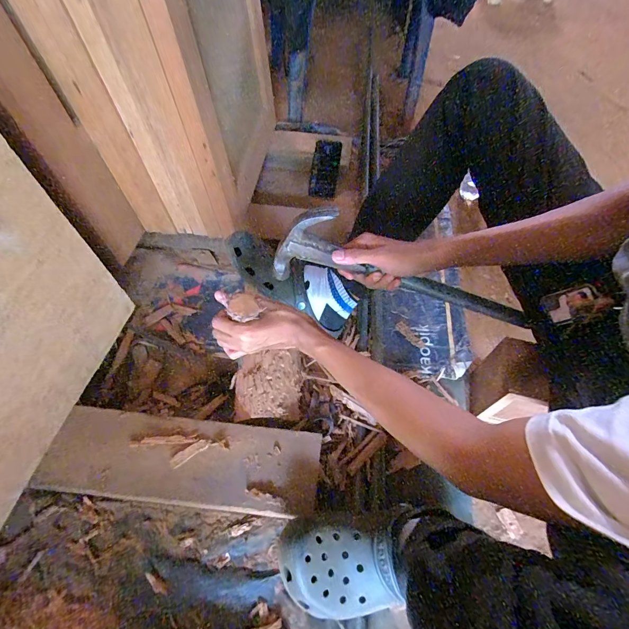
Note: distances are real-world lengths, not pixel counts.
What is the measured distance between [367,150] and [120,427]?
97.6 centimetres

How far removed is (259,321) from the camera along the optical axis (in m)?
0.44

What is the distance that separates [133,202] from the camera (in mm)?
707

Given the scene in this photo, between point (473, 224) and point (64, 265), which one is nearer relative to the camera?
point (64, 265)

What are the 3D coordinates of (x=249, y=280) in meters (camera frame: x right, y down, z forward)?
(-0.117, -0.062, 0.606)

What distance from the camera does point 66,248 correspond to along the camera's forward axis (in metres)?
0.48

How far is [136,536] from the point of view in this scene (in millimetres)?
493

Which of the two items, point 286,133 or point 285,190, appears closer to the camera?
point 285,190

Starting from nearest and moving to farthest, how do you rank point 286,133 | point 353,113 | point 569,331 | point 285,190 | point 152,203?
point 569,331 < point 152,203 < point 285,190 < point 286,133 < point 353,113

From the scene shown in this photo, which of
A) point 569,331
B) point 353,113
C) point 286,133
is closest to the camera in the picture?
point 569,331

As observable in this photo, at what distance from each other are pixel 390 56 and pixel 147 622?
1489 millimetres

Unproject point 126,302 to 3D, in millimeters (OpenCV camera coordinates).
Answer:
(-343, -23, 614)

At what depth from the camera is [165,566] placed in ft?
1.56

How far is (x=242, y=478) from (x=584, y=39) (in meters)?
1.98

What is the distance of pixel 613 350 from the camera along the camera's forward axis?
366mm

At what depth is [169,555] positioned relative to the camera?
483 mm

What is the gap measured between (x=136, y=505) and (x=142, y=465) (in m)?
0.08

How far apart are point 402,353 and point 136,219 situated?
637mm

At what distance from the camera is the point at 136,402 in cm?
59.0

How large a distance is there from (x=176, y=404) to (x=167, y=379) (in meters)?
0.06

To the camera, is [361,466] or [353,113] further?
[353,113]

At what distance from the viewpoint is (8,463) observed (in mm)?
425

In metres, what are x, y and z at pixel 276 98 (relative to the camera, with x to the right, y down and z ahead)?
(-0.132, -0.744, 1.154)
